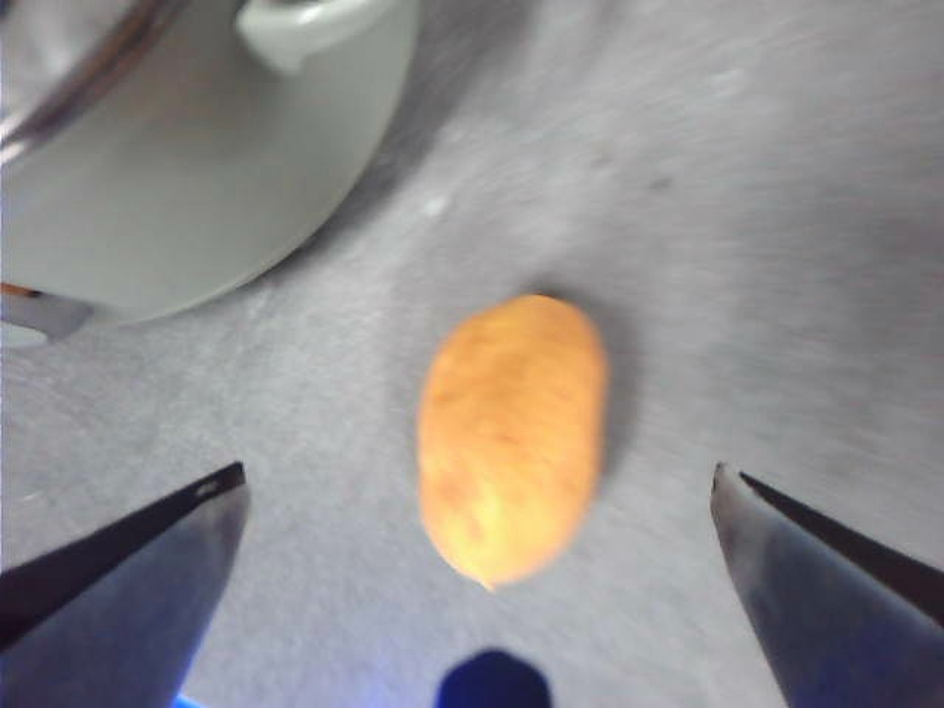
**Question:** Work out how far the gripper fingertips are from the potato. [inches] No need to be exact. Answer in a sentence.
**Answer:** The potato lies roughly 3 inches from the fingertips.

